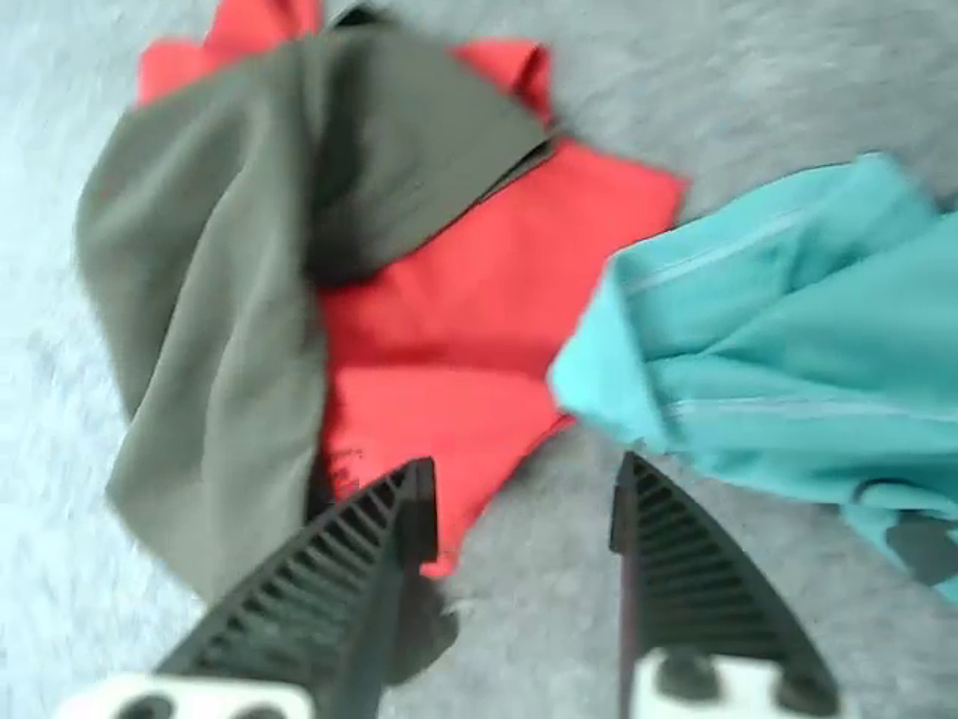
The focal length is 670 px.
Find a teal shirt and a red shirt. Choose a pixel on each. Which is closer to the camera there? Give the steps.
Teal shirt: pixel (770, 343), depth ≈ 19.7 cm
Red shirt: pixel (443, 343), depth ≈ 23.9 cm
Compare the depths: 19.7 < 23.9
Closer to the camera: teal shirt
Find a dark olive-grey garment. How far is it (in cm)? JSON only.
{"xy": [327, 153], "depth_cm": 22.9}
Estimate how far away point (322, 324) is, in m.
0.221
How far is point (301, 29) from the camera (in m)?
0.294
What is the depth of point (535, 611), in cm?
24.4
